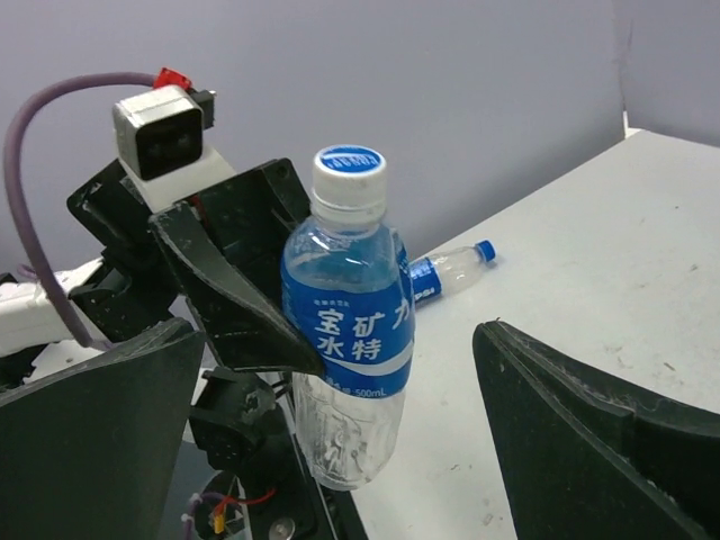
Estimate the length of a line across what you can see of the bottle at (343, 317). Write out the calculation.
Actual size ≈ 5.5 cm
Edge pixels: (295, 323), (414, 309)
Apparent size = √((414 − 295)² + (323 − 309)²) = 120 px
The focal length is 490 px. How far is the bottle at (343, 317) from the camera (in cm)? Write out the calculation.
Depth = focal length × actual size / apparent size = 490 × 5.5 / 120 = 22.5 cm
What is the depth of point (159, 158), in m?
0.263
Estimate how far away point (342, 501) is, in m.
0.518
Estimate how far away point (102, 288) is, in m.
0.372
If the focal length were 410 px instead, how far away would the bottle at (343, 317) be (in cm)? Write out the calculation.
Depth = focal length × actual size / apparent size = 410 × 5.5 / 120 = 18.8 cm
